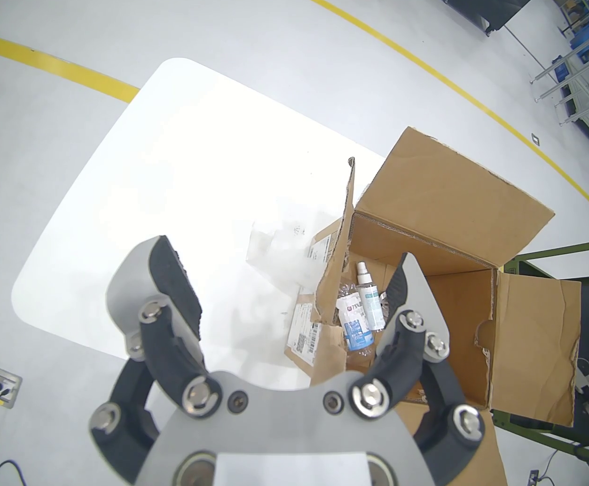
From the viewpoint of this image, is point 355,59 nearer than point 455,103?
Yes

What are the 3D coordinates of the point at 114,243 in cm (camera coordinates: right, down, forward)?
(-30.3, 0.0, 35.8)

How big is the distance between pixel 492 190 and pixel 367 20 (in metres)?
2.28

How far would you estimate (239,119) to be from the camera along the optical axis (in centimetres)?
47.9

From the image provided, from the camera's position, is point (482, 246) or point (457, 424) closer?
point (457, 424)

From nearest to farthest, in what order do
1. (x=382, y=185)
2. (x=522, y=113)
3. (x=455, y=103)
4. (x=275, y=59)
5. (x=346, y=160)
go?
(x=382, y=185), (x=346, y=160), (x=275, y=59), (x=455, y=103), (x=522, y=113)

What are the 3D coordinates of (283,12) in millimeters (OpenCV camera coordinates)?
(-73, -1599, 1461)

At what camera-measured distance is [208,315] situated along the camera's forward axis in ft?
1.25

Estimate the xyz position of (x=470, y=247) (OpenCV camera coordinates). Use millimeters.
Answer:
(287, 7, 362)

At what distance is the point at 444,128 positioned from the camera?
1745 millimetres

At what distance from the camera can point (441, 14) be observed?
2.21 metres

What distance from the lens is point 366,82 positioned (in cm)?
156.1

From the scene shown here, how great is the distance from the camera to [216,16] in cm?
128.0

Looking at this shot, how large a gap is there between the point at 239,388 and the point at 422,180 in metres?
0.32

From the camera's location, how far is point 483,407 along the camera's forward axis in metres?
0.33

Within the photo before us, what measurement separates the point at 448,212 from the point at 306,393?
0.35m

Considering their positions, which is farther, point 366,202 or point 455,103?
point 455,103

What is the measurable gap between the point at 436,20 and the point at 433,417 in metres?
3.43

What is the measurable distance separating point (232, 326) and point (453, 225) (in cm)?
39.3

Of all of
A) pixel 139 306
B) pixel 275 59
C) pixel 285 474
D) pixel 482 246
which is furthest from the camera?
pixel 275 59

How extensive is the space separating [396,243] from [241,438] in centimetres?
38.6

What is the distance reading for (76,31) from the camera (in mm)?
988

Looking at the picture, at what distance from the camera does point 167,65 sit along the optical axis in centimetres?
45.3
